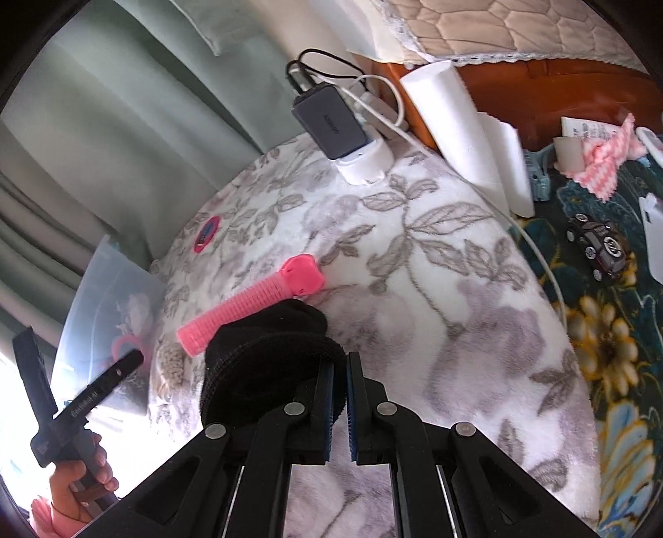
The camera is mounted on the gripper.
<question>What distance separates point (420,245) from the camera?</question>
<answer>6.1 inches</answer>
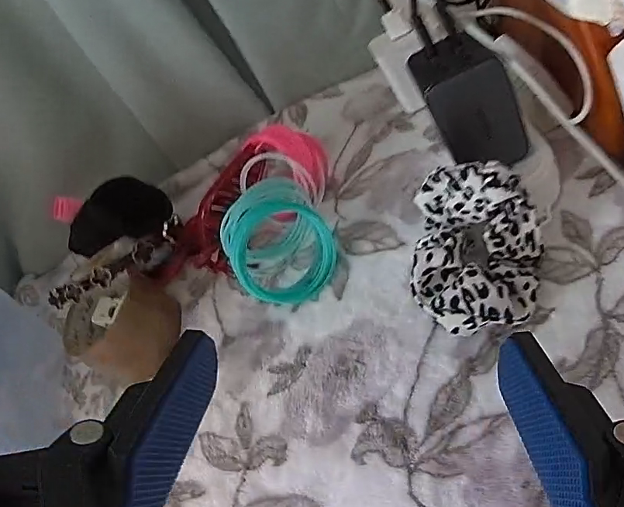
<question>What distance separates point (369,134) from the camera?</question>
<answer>14.1 inches</answer>
